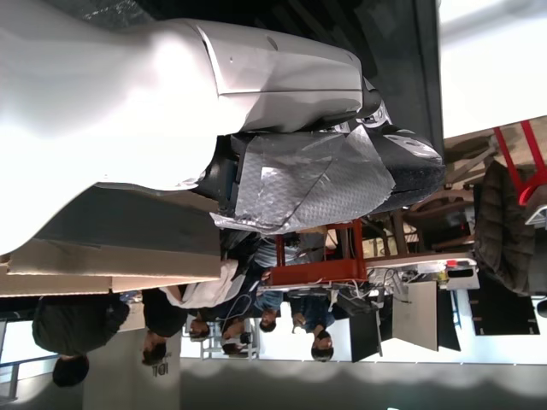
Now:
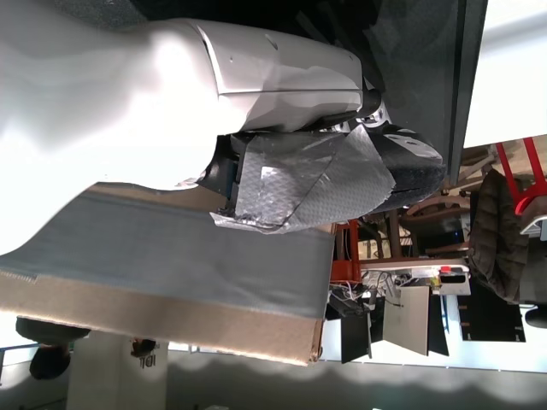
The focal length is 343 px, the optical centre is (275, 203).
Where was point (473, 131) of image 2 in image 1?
[453, 121]
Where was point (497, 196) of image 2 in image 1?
[500, 187]
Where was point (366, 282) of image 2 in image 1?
[372, 280]
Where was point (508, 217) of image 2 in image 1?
[513, 208]
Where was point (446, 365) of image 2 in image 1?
[460, 361]
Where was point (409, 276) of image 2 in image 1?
[416, 272]
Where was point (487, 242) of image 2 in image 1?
[493, 234]
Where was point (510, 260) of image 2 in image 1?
[517, 252]
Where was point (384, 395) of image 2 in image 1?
[398, 394]
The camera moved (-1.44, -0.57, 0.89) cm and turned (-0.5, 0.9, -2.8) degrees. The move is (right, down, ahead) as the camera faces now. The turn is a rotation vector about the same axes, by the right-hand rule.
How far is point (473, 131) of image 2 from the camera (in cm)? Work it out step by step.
Match in image 1: (453, 121)
Lens distortion: small
Without the rotation = (453, 121) rotated by (0.5, -0.9, 2.8) degrees = (450, 127)
Shift in x = 450 - 473 = -23 px
Pixels from centre = 450 - 275 = 175 px
Depth = (focal length * move right - pixels from centre * move ahead) / shift = (343 * (-1.44) - 175 * 0.89) / (-23) = (-493.92 - 155.75) / (-23) = -649.67 / (-23) = 28.2 cm
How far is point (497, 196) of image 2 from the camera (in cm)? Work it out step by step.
Match in image 1: (500, 187)
Lens distortion: small
Without the rotation = (500, 187) rotated by (0.5, -0.9, 2.8) degrees = (493, 195)
Shift in x = 493 - 497 = -4 px, too small to triangulate
Depth by eye ~ 193.2 cm
